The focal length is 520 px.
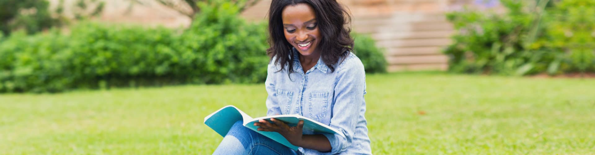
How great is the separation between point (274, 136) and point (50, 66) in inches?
294

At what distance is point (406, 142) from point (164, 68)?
221 inches

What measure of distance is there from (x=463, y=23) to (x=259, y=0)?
414cm

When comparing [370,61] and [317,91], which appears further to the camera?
[370,61]

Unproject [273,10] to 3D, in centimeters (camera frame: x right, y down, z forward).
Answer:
(-11, -30, 236)

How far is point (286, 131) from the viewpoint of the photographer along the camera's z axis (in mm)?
2100

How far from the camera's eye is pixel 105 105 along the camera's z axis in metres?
6.59

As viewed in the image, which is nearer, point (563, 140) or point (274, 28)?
point (274, 28)

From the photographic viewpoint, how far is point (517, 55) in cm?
1004

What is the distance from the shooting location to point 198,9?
10.2m

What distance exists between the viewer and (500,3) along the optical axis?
12117 mm

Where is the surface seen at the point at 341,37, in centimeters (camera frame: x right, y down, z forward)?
(20, -18, 233)

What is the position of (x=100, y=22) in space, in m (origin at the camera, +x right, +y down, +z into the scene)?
(-3.61, -1.01, 9.56)

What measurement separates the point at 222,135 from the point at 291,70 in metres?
0.49

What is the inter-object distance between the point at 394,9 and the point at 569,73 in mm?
7276

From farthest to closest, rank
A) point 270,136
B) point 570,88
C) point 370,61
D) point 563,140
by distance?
point 370,61
point 570,88
point 563,140
point 270,136

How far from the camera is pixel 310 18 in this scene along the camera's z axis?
7.39ft

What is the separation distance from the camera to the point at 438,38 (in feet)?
42.8

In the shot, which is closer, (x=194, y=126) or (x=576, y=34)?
(x=194, y=126)

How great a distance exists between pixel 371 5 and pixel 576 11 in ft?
26.2

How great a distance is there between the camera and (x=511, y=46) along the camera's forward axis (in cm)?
1014

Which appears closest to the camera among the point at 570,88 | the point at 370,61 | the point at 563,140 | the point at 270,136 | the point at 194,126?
the point at 270,136

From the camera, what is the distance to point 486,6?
11.1m
